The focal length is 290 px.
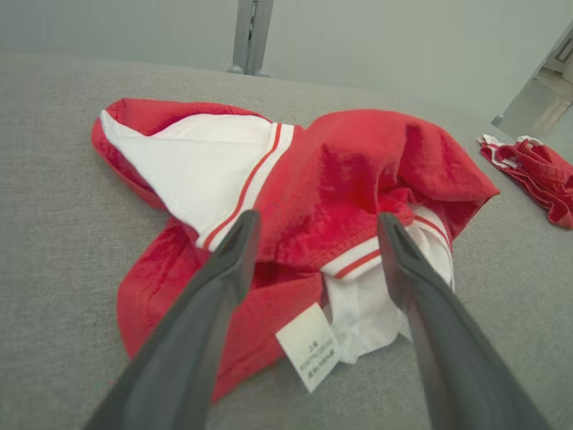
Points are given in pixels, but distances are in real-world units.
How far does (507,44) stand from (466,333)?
3.862 ft

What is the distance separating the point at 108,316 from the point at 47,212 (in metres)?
0.080

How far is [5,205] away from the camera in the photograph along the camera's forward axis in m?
0.178

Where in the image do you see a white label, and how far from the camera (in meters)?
(310, 349), 0.141 meters

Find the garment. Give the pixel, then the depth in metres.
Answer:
[344, 173], 0.161 metres

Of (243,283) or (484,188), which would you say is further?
(484,188)

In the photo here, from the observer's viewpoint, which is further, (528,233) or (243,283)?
(528,233)

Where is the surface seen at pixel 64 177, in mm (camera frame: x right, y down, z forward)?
(-149, -25, 200)

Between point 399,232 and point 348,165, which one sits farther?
point 348,165

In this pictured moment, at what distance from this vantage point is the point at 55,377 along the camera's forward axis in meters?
0.135

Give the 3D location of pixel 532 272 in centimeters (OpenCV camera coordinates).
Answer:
(23.8, 5.7, 26.1)

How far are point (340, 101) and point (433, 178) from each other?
0.848 feet

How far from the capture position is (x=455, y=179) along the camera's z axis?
0.592ft

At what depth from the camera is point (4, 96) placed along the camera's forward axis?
24.3 cm

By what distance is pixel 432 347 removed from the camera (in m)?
0.061

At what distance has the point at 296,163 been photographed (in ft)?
0.546

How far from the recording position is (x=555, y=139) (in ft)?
6.261

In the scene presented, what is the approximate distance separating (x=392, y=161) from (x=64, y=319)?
191 millimetres

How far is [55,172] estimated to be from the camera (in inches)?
7.93
